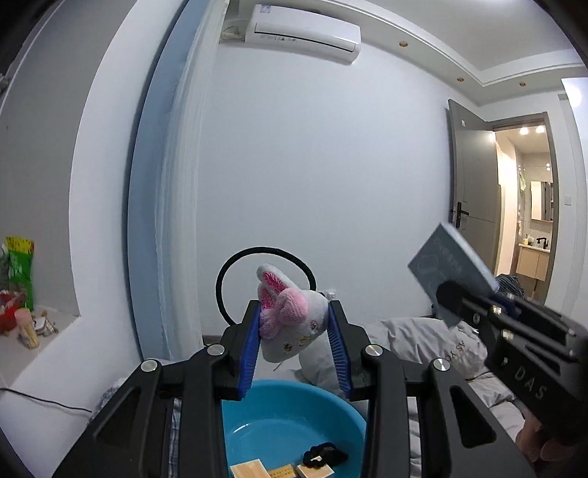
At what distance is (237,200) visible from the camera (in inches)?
52.41

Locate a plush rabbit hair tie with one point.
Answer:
(291, 324)

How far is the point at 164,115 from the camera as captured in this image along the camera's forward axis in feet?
2.077

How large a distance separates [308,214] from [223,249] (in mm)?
574

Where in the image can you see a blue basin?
(295, 417)

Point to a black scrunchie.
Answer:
(325,456)

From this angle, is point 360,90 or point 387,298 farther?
point 387,298

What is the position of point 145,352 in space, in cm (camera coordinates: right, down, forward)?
(-60.6, 45.3, 70.5)

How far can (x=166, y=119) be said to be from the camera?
63.7 centimetres

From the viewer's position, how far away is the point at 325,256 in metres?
1.501

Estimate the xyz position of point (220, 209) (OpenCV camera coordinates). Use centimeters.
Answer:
(-43.7, -18.0, 131.6)

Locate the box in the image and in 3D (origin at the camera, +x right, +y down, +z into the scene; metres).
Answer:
(452,260), at (0.106, 0.014, 0.127)

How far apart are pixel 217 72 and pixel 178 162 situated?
0.970 m

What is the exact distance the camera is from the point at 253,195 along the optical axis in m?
1.350

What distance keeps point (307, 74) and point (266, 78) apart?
0.299 metres

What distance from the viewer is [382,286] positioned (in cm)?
164.1

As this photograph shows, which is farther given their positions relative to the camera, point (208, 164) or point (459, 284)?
point (208, 164)

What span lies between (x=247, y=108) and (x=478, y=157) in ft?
6.930

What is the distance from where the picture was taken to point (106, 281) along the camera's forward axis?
54.7cm

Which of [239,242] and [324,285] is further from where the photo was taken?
[324,285]

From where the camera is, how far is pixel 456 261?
12.4 cm
